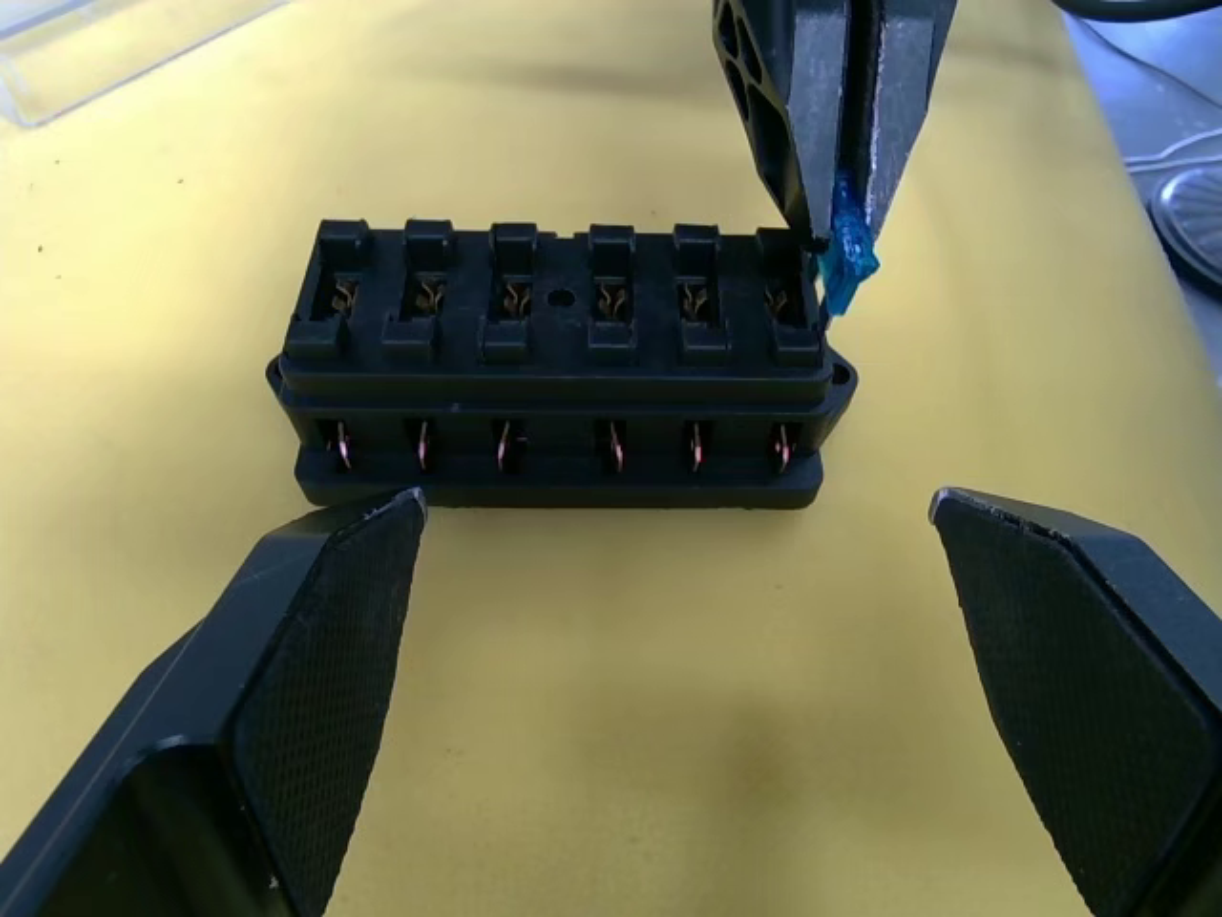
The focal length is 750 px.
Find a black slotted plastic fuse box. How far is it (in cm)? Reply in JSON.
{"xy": [516, 363], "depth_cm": 12.3}
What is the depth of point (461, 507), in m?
0.14
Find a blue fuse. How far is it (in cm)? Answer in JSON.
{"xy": [850, 262], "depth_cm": 10.7}
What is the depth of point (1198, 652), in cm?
6.0
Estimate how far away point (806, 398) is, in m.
0.13
